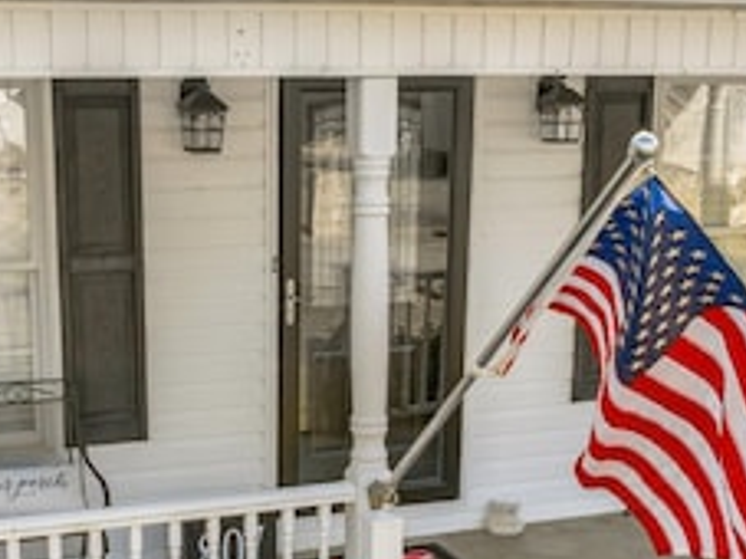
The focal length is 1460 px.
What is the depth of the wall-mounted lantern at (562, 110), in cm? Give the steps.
Endpoints: (559, 75), (559, 144)
Real size ≈ 30.6 cm
Apparent size = 144 - 75 = 69 px
Distance from the camera = focal length * real size / apparent size = 1460 * 30.6 / 69 = 647.5 cm
